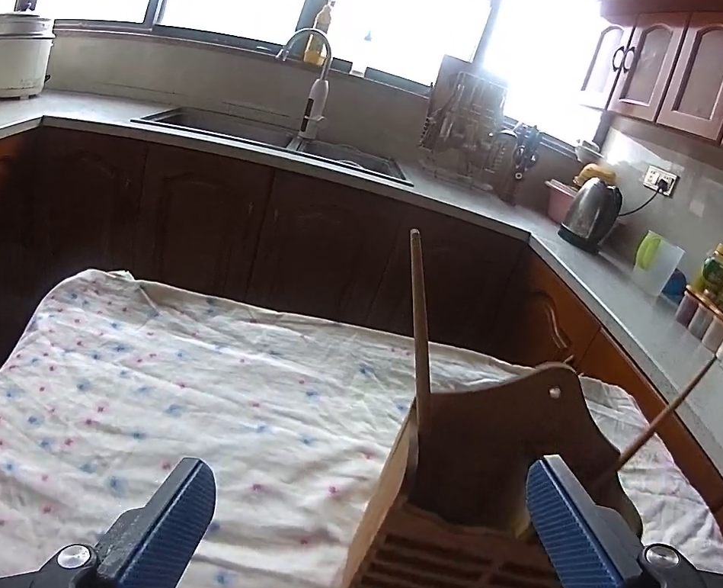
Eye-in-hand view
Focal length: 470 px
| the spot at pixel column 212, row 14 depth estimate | 1599 mm |
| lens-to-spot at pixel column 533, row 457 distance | 254 mm |
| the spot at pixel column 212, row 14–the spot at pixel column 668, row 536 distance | 2074 mm |
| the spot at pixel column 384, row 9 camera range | 1617 mm |
